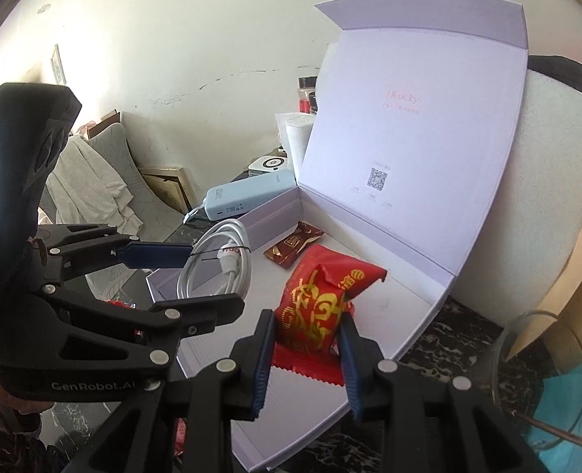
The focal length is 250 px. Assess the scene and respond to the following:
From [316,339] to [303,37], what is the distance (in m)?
0.511

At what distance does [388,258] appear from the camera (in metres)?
0.250

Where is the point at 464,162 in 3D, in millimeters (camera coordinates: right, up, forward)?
(142, 64, 168)

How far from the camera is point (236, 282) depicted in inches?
5.82

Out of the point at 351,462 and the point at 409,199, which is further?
the point at 409,199

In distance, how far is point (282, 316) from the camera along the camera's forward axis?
116 millimetres

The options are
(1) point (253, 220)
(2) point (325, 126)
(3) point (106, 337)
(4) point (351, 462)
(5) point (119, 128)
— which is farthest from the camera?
(5) point (119, 128)

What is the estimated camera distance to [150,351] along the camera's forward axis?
0.242ft

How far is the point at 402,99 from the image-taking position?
20.2 centimetres

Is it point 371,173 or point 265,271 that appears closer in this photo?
point 371,173

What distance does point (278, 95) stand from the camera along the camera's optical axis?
19.49 inches

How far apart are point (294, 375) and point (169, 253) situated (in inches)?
5.83

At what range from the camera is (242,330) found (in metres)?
0.246

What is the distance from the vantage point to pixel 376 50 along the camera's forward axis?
0.211 m

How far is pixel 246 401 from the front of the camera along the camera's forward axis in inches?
2.57

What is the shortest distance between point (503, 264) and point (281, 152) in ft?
1.441

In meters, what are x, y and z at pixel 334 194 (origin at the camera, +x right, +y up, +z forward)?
(0.049, 0.048, 0.282)

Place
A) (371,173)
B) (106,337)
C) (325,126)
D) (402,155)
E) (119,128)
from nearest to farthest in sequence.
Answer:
(106,337) < (402,155) < (371,173) < (325,126) < (119,128)

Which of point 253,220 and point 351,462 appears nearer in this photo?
point 351,462

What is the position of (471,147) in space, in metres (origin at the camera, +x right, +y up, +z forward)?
(0.147, 0.076, 0.160)

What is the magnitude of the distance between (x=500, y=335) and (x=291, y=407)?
0.719 feet

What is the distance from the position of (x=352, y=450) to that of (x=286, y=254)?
22.3 cm

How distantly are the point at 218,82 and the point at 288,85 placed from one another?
0.211m
